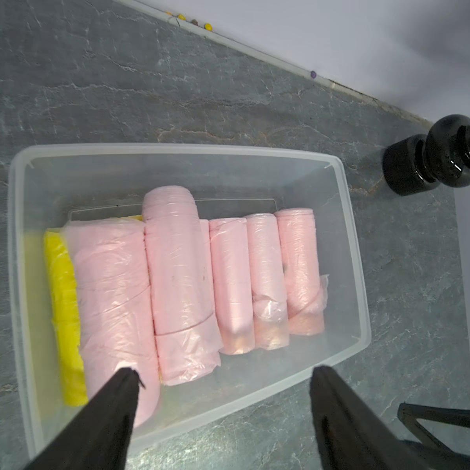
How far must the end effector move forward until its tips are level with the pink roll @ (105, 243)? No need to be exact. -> Approximately 10 centimetres.
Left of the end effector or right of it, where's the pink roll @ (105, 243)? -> Left.
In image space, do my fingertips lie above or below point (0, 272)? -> Below.
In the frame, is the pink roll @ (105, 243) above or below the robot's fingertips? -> Above.
